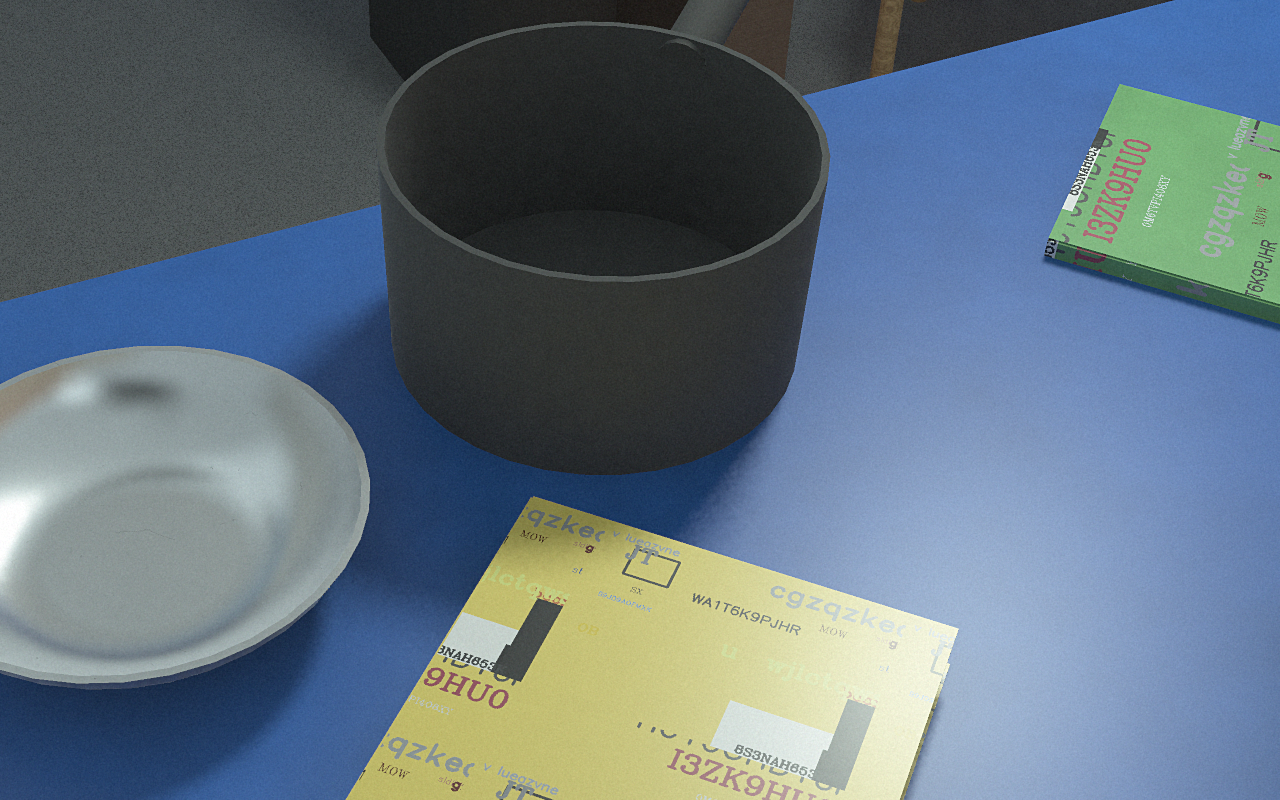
which nearer the bowl located at <165, 513> vs the pot located at <600, 199>: the bowl
pixel <429, 577> distance from viewpoint: 68 cm
pixel <607, 286> distance from lens: 66 cm
depth reading for pixel <480, 586>: 66 cm
true distance the bowl located at <165, 513> to pixel <607, 286>: 18 cm
pixel <208, 234> distance from viewpoint: 231 cm
pixel <690, 591> depth from viewpoint: 66 cm
